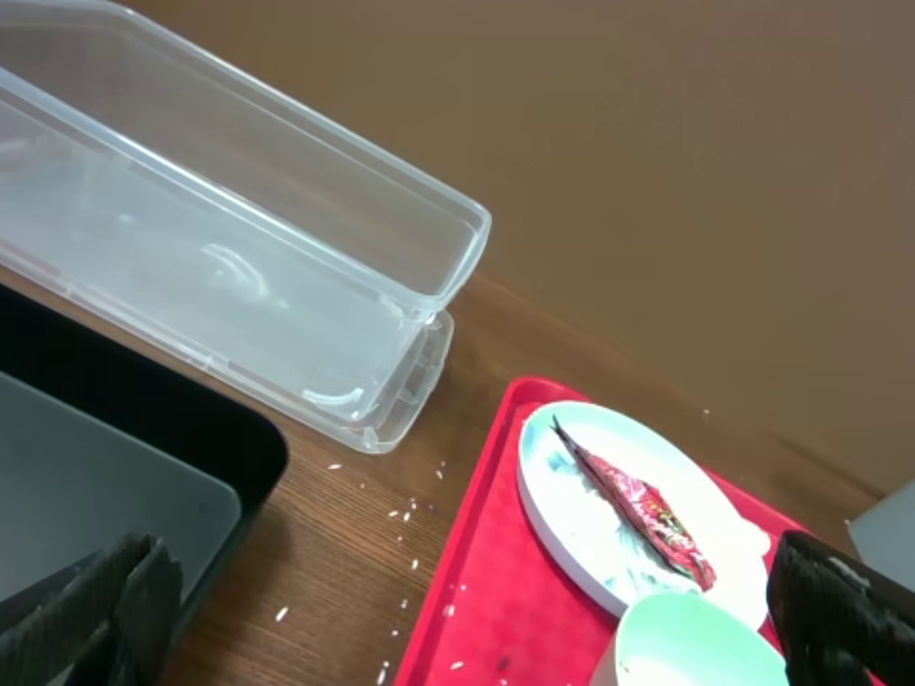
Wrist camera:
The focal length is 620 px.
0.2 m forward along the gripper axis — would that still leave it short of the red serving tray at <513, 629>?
no
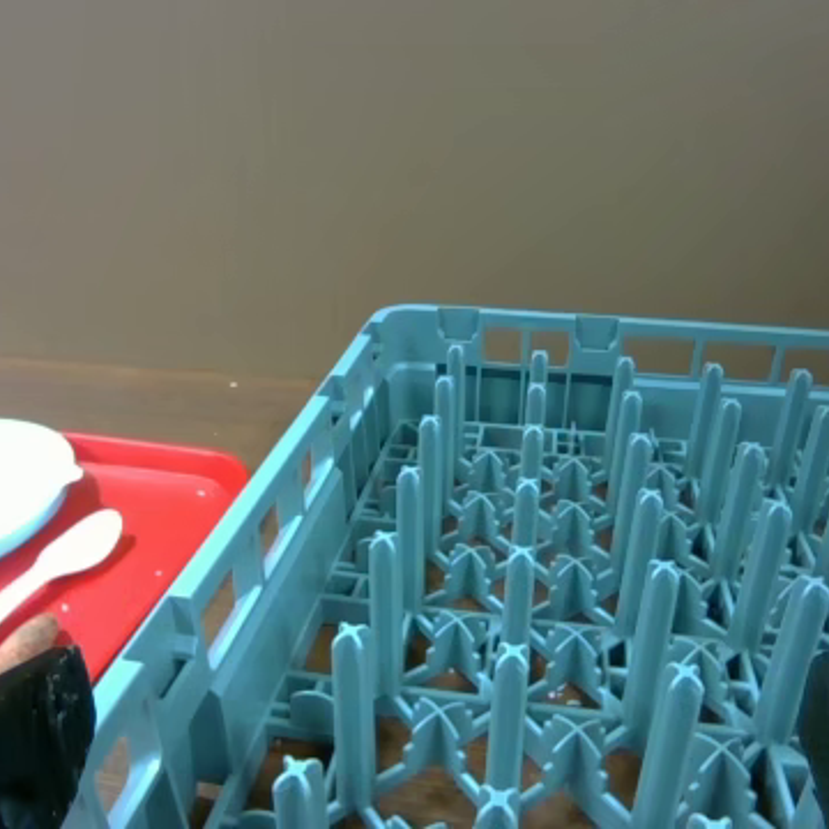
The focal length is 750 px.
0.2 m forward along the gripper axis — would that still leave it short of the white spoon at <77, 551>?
yes
